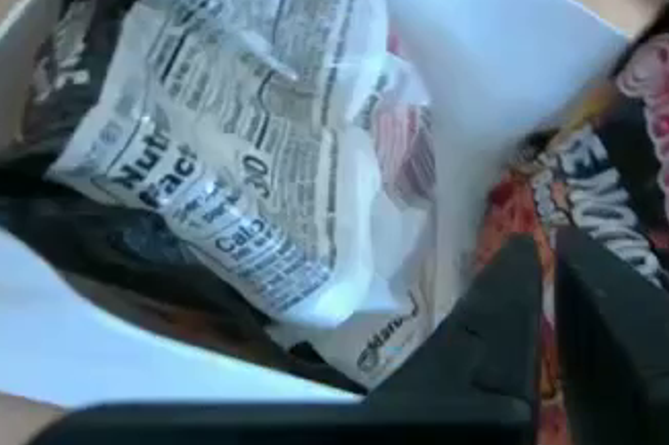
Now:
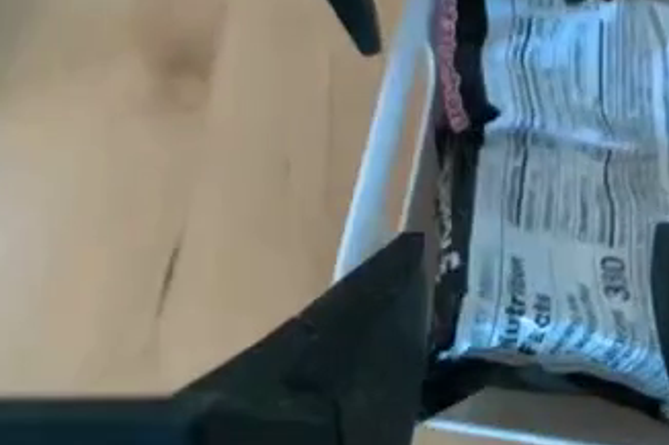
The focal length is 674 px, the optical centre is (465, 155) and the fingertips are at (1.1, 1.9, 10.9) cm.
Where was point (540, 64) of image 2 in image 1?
out of view
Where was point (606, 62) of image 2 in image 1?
out of view
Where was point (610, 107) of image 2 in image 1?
[283, 32]
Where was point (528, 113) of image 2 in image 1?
out of view
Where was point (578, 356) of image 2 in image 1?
[203, 233]
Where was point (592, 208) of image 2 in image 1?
[245, 108]
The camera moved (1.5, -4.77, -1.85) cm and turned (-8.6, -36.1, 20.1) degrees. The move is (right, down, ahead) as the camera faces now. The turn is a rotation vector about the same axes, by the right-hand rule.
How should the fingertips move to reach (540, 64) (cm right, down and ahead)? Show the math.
In image 1: out of view, so can't triangulate
Estimated depth ≈ 17.4 cm
Right of the camera = (x − centre x) × depth / focal length = (540 − 465) × 17.4 / 674 = 1.9 cm
Down from the camera = (y − centre y) × depth / focal length = (64 − 155) × 17.4 / 674 = -2.3 cm
Offset = (right, down, depth) − fingertips = (1.9, -2.3, 17.4) − (1.1, 1.9, 10.9) = (0.8, -4.2, 6.5) cm
Would closing now pinch that exact spot? no
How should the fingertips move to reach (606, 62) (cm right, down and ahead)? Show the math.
In image 1: out of view, so can't triangulate
Estimated depth ≈ 17.8 cm
Right of the camera = (x − centre x) × depth / focal length = (606 − 465) × 17.8 / 674 = 3.7 cm
Down from the camera = (y − centre y) × depth / focal length = (62 − 155) × 17.8 / 674 = -2.5 cm
Offset = (right, down, depth) − fingertips = (3.7, -2.5, 17.8) − (1.1, 1.9, 10.9) = (2.6, -4.4, 6.9) cm
Would closing now pinch that exact spot? no
